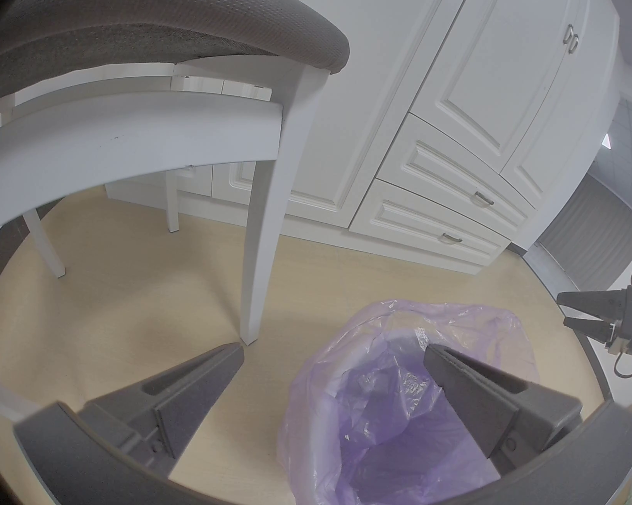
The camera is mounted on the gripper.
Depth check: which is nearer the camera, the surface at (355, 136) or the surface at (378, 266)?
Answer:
The surface at (355, 136)
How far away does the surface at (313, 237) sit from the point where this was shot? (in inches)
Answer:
25.0 in
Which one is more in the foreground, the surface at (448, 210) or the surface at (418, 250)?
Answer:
The surface at (448, 210)
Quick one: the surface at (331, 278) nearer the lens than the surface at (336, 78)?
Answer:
No
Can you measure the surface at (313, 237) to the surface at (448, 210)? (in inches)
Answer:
17.7 in
